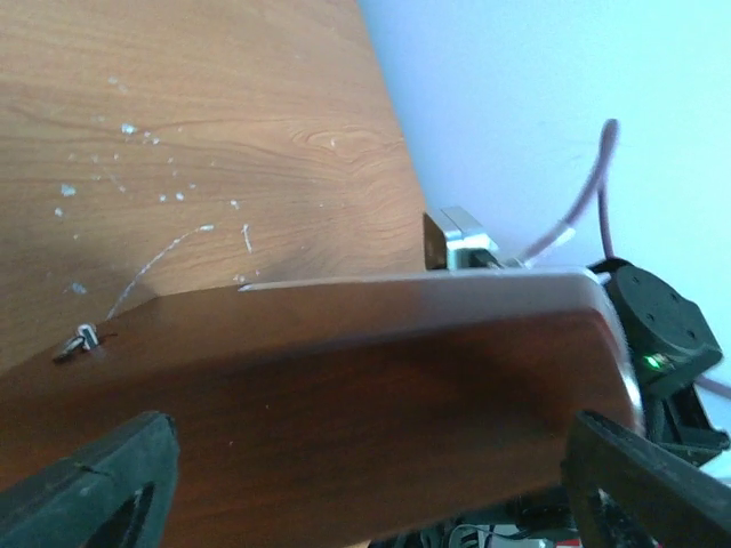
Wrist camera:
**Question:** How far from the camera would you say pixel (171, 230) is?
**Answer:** Approx. 0.250 metres

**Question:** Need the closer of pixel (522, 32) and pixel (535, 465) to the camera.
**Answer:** Pixel (535, 465)

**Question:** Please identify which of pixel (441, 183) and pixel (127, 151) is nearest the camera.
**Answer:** Pixel (127, 151)

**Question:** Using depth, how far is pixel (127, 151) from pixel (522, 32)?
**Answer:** Approx. 0.586 metres

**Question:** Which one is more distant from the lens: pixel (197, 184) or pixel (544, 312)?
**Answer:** Pixel (197, 184)

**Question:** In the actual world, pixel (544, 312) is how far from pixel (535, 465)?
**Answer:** Approx. 0.040 metres

